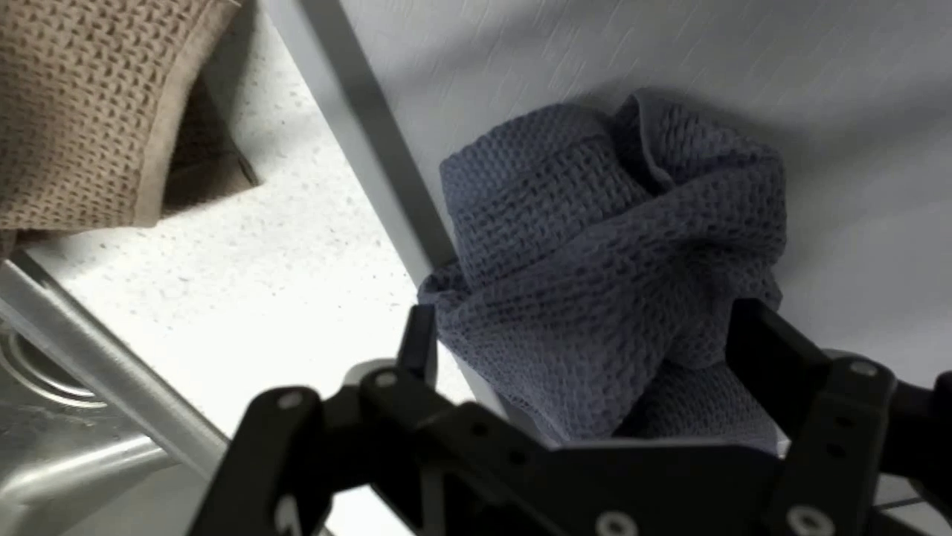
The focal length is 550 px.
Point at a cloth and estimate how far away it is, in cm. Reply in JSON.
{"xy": [610, 284], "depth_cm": 16.5}
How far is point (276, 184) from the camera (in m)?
0.232
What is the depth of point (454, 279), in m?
0.215
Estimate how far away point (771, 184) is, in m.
0.172
